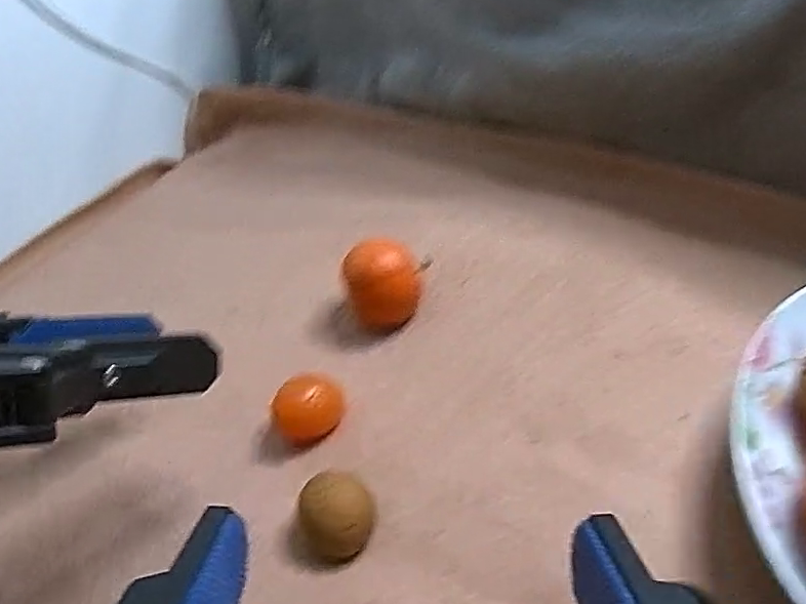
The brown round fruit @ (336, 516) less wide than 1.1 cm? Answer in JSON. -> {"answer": false}
